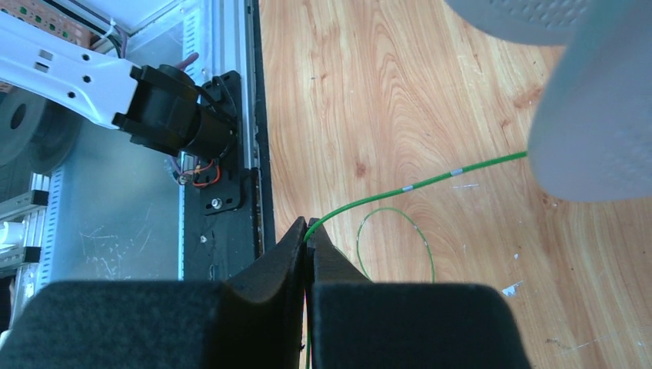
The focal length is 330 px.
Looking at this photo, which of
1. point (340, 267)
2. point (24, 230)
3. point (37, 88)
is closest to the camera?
point (340, 267)

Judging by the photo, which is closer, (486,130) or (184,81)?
(486,130)

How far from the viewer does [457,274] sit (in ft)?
0.948

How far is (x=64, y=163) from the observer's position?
65.7 centimetres

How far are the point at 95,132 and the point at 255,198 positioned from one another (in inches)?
16.60

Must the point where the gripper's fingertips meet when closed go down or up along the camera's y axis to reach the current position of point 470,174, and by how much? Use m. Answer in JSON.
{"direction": "up", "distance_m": 0.026}

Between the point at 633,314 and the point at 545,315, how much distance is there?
2.05 inches

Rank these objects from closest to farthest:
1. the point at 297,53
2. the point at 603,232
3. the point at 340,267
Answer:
the point at 340,267
the point at 603,232
the point at 297,53

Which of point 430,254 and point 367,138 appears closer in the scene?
point 430,254

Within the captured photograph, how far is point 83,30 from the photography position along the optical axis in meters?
0.623

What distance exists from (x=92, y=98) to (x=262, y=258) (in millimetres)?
284

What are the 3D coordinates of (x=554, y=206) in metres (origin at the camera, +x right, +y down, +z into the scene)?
(0.188, 0.019, 0.266)

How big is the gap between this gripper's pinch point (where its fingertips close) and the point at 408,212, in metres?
0.193

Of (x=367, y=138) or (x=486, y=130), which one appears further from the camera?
(x=367, y=138)

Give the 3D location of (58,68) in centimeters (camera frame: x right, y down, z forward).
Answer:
(-21.9, -9.4, 27.1)

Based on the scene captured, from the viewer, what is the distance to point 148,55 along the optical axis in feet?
1.947

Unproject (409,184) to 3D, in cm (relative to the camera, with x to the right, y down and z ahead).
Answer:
(8.5, 0.2, 32.6)

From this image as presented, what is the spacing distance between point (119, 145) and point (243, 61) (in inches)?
11.22

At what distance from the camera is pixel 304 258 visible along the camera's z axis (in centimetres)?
10.2

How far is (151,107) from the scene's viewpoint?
325 millimetres

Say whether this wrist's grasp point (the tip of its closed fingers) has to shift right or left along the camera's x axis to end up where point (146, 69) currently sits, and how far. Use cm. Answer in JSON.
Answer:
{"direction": "left", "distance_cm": 16.1}

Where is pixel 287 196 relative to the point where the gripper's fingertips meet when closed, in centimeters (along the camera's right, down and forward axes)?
(-3.6, -0.3, 24.2)

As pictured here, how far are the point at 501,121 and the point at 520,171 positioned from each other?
0.049 meters

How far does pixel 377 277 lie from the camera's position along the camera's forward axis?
322mm

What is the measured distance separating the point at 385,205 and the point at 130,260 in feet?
1.309

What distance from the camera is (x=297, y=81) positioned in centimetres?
42.1

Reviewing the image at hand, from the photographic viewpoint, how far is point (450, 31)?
1.112 feet
